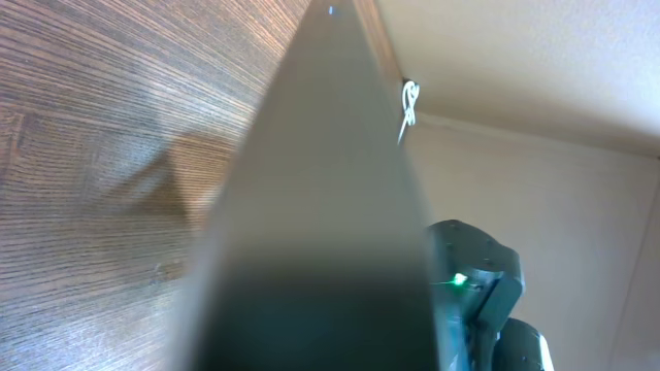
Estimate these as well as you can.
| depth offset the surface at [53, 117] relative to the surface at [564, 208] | -0.723 m. |
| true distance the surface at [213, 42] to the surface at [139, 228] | 0.140 m. |
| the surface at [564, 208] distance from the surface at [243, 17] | 0.952 m. |
